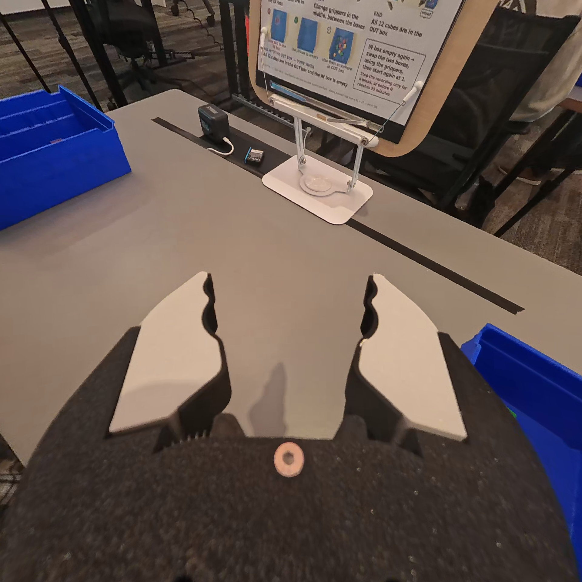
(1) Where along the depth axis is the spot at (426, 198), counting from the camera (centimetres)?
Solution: 123.6 centimetres
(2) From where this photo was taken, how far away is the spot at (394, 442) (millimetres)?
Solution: 64 millimetres
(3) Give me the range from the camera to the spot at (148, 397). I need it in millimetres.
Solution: 64 millimetres
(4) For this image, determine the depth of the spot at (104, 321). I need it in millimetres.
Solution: 366 millimetres
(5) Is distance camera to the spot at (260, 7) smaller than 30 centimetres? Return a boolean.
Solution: false
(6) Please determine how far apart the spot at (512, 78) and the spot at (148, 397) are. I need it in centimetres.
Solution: 121.2 centimetres
